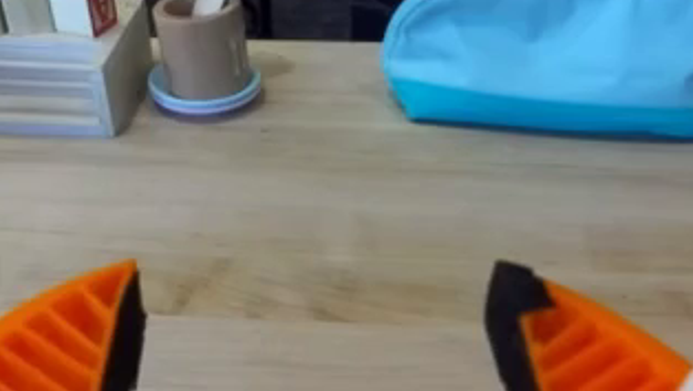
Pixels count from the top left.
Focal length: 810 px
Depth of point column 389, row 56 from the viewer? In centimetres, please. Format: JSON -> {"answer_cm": 55.8}
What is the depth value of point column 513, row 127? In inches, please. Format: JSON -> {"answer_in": 21.5}
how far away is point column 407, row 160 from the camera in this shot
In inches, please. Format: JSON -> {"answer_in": 20.3}
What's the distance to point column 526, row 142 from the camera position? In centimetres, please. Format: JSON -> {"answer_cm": 53.6}
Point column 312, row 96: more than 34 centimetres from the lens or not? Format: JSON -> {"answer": true}
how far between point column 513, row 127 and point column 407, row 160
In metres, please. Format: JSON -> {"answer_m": 0.082}
